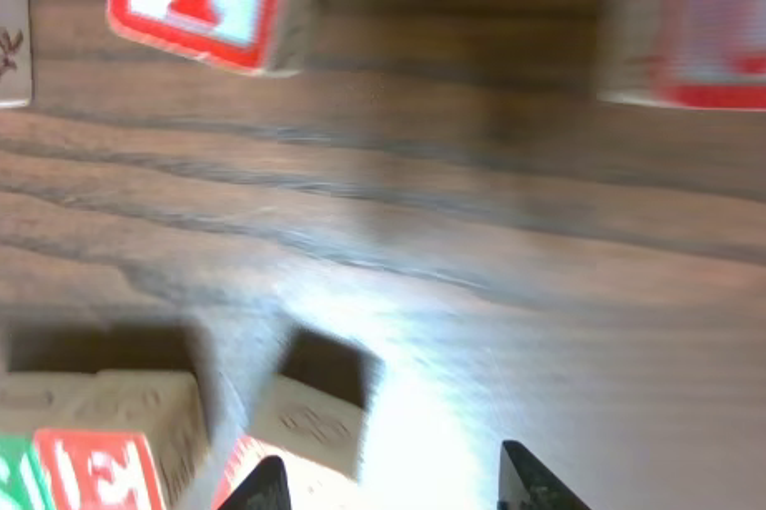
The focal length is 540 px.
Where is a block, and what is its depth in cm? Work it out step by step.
Position in the image: (123, 441)
Opposite edges: (39, 451), (205, 451)
Apparent span = 205 - 39 = 166 px
Actual span ≈ 4.3 cm
Depth = focal length * actual span / apparent span = 540 * 4.3 / 166 = 14.0 cm
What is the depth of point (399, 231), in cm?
13.7
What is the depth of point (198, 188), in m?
0.14
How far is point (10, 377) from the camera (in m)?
0.16
